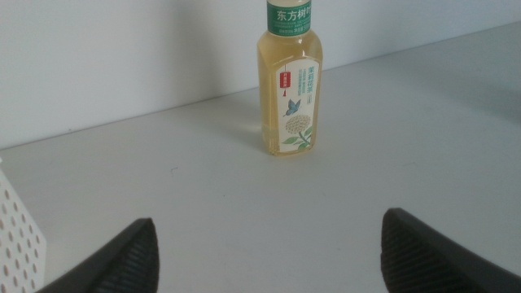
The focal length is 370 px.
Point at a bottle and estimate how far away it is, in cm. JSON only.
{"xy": [288, 45], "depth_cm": 33.0}
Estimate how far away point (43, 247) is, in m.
0.351
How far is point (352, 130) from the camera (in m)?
0.452
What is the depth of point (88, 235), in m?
0.362
